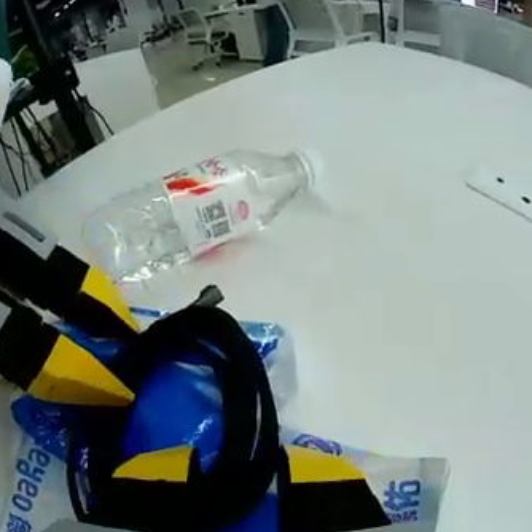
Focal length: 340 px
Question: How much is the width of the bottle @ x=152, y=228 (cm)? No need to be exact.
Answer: Just about 6 cm.

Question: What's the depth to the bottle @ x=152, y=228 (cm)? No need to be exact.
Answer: 20 cm, roughly.

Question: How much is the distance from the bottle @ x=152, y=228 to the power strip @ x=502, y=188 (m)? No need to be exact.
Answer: Roughly 0.30 m in a straight line.

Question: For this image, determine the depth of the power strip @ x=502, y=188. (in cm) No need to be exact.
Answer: Estimated at 22 cm.

